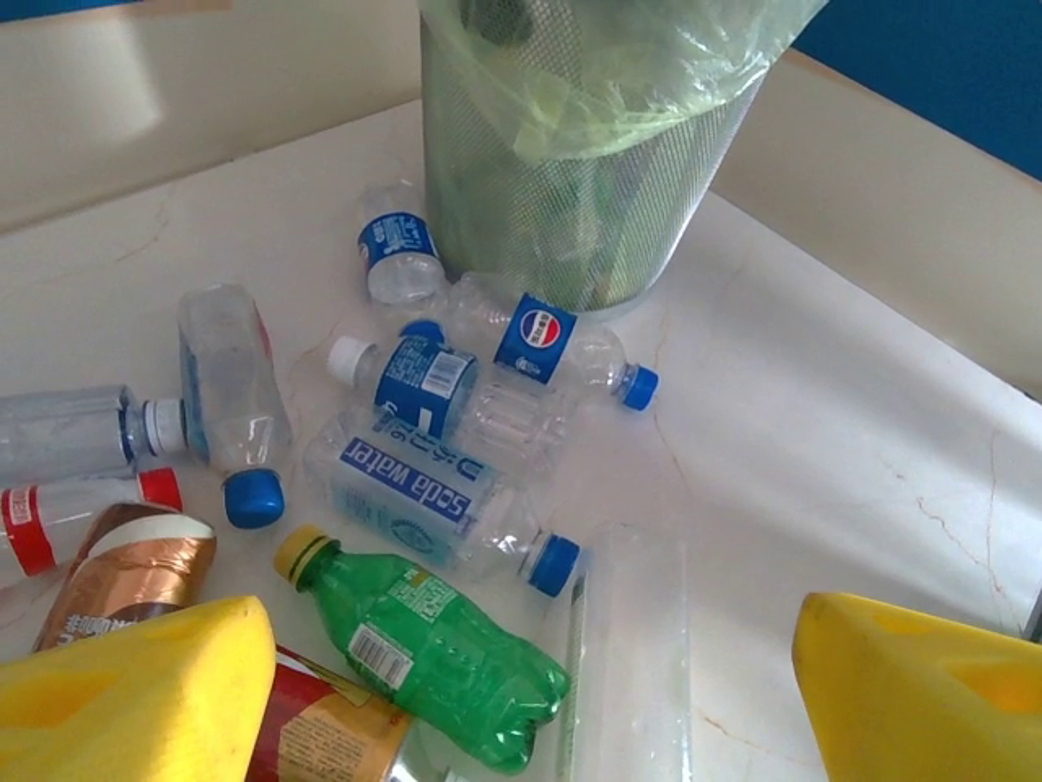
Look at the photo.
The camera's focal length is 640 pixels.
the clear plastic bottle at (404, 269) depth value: 45.8 centimetres.
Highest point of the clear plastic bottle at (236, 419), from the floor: 5.1 centimetres.
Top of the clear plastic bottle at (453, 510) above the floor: 5.6 centimetres.
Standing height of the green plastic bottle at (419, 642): 6.0 centimetres.
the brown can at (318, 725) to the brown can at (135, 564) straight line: 11.4 centimetres.
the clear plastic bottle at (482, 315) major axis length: 16.0 centimetres.
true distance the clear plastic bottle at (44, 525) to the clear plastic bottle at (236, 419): 10.3 centimetres.
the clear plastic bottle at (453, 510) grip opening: 6.0 centimetres.
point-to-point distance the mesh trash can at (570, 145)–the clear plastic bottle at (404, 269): 15.3 centimetres.
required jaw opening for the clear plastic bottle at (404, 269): 5.1 centimetres.
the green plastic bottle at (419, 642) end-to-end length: 15.6 centimetres.
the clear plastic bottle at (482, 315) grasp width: 5.0 centimetres.
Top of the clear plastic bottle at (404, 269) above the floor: 5.8 centimetres.
